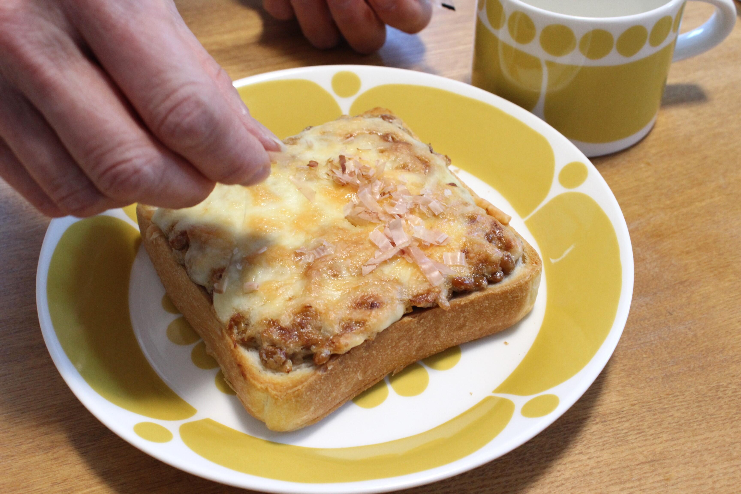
**In three-dimensional space, how far apart are the slice of toast near (353, 364) and the melted cheese topping near (337, 241)?**
0.044 metres

**Tell me how far into the scene the melted cheese topping sits, measured from the camera.**
0.281 metres

**Estimate the camera's range to the slice of toast near (353, 364).**
0.272 metres

